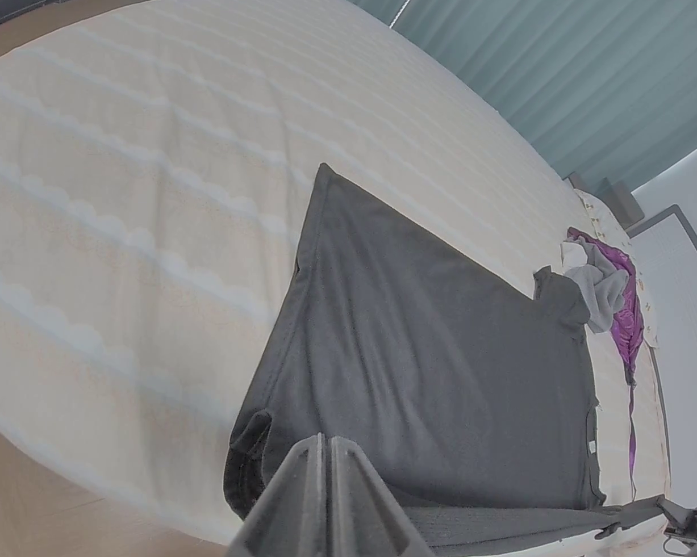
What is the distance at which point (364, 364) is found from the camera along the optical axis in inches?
9.18

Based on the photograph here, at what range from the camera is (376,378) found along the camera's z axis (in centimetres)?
23.2

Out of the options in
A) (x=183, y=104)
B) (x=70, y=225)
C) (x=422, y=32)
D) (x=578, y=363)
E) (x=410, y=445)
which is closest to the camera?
(x=70, y=225)

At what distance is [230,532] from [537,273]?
0.577 m

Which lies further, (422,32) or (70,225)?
(422,32)

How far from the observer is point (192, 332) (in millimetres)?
179

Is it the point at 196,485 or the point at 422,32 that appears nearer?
the point at 196,485

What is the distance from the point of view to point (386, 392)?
0.230 meters

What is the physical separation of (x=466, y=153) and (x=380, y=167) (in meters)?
0.330

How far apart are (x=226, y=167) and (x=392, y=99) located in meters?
0.429

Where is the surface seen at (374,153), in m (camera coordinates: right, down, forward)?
(0.037, -0.174, 0.396)

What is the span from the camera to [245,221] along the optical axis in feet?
0.781

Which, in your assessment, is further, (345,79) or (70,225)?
(345,79)

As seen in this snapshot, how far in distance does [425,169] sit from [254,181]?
29.4 centimetres

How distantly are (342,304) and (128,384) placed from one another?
0.170 metres

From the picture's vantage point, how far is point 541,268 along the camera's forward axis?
49.3 centimetres

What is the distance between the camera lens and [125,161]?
7.95 inches

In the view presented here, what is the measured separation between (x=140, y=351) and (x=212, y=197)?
13.8 centimetres

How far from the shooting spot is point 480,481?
0.235 m

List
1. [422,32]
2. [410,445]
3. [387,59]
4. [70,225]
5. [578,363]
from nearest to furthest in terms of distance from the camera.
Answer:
[70,225] < [410,445] < [578,363] < [387,59] < [422,32]

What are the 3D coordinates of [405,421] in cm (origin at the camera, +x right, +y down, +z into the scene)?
(4.8, 11.7, 22.5)

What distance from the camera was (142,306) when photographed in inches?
6.55

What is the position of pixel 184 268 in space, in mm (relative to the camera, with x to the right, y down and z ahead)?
(-117, -8, 194)
